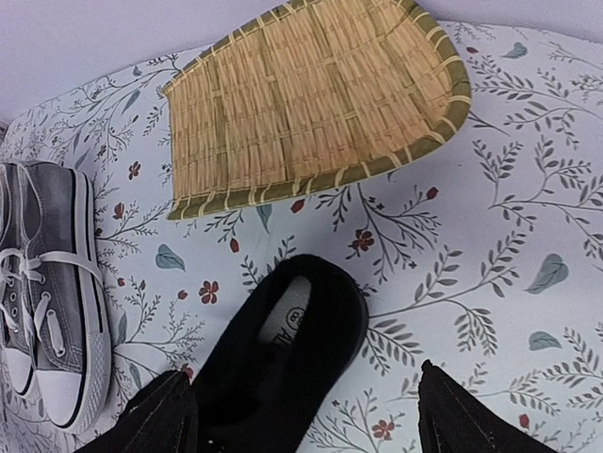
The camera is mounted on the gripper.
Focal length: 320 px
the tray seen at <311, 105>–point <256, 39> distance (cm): 8
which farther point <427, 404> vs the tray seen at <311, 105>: tray seen at <311, 105>
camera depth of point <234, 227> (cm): 22
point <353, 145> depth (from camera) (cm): 19
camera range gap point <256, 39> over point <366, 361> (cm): 5
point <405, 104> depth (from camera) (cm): 19
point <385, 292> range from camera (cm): 18
